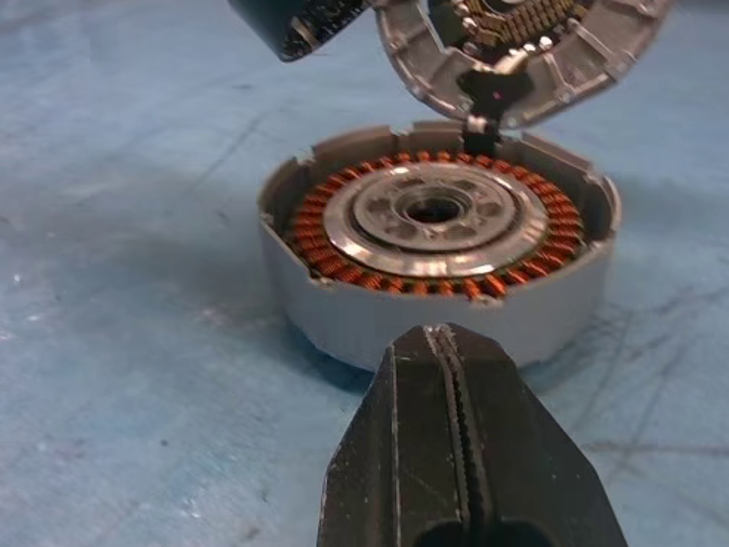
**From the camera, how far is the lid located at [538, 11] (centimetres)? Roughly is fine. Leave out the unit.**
18

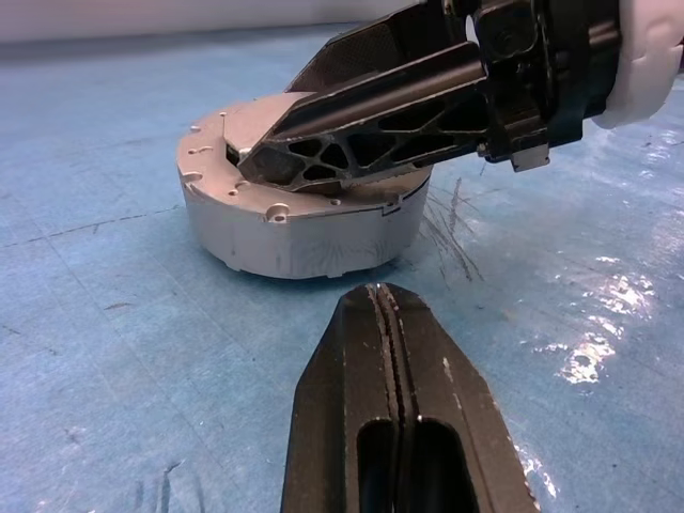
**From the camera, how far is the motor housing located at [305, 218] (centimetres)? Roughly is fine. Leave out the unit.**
13

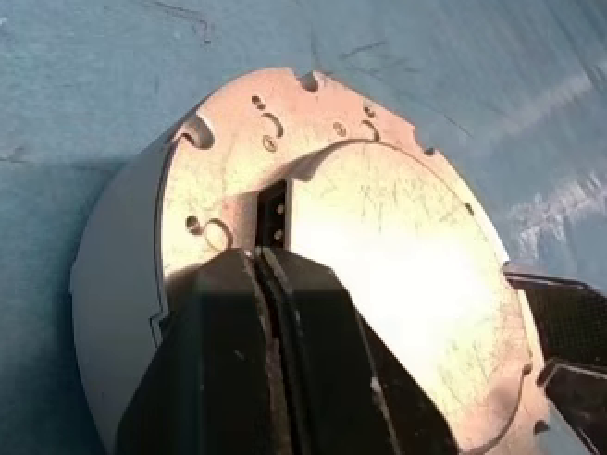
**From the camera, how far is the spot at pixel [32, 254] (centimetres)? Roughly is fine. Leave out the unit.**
12

